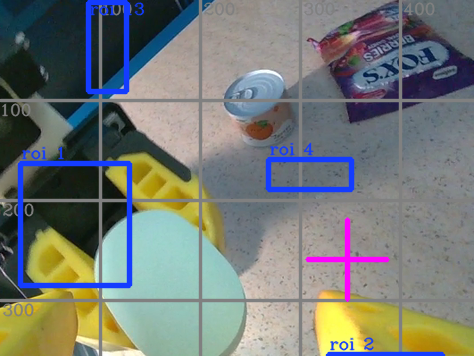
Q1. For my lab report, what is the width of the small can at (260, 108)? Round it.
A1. 0.07 meters

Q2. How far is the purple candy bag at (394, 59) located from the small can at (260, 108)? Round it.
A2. 0.16 meters

